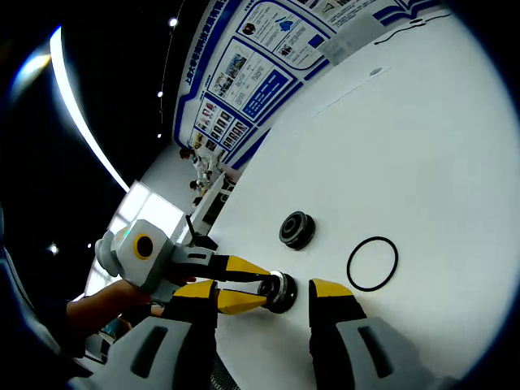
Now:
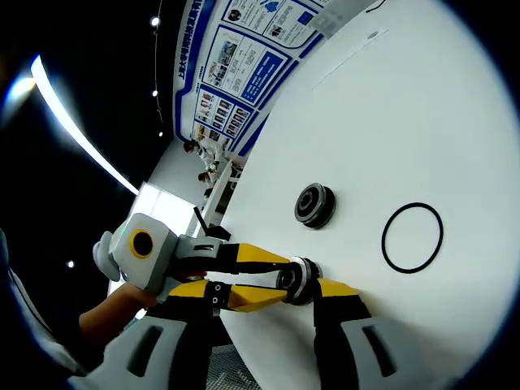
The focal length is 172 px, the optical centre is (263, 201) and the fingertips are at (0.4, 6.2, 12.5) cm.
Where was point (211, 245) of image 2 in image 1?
[204, 255]
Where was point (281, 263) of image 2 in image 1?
[263, 275]
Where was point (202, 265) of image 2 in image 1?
[194, 271]
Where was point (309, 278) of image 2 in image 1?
[285, 289]
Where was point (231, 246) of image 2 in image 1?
[221, 257]
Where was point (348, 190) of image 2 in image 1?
[326, 220]
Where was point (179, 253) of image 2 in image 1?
[174, 258]
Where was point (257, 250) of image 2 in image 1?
[244, 262]
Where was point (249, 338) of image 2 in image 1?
[229, 339]
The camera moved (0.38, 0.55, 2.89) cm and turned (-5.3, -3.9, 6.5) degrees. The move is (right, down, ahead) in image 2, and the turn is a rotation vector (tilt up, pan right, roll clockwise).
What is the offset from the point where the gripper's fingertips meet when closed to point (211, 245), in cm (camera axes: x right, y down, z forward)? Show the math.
In image 1: (204, 255)
Lens distortion: too large to triangulate
Estimated depth ~ 16.6 cm
Right of the camera ~ -5.3 cm
Down from the camera ~ 4.6 cm
From the fingertips = (right, down, depth) - fingertips = (-5.3, 4.6, 16.6) - (0.4, 6.2, 12.5) = (-5.7, -1.6, 4.1) cm
Between the fingers? no
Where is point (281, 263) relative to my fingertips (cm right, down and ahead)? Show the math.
In image 1: (263, 275)
Lens distortion: small
Corrected for the turn = (263, 275) rotated by (5.3, 3.9, -6.5) degrees = (282, 256)
Parallax in y = 256 - 263 = -7 px, too small to triangulate
Estimated depth ~ 13.8 cm
Right of the camera ~ 1.5 cm
Down from the camera ~ 5.3 cm
From the fingertips = (right, down, depth) - fingertips = (1.5, 5.3, 13.8) - (0.4, 6.2, 12.5) = (1.1, -0.9, 1.3) cm
Between the fingers? maybe
